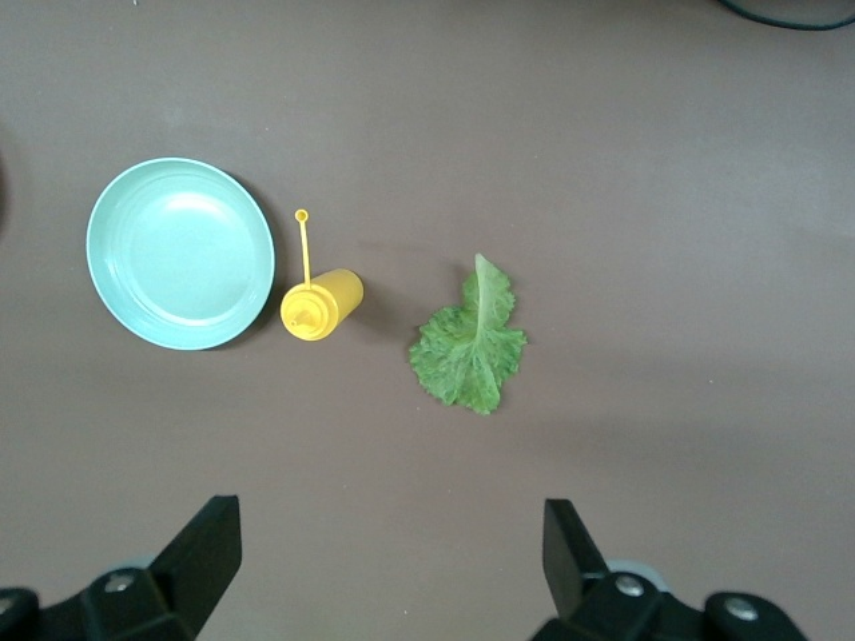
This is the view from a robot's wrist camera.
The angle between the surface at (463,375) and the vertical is 71°.
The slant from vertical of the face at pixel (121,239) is 69°.
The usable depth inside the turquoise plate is 20 millimeters.
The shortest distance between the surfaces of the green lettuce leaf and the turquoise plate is 160 millimeters.
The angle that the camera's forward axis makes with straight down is 11°.
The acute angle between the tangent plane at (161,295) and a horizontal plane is 2°.
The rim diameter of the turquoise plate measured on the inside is 186 millimeters.
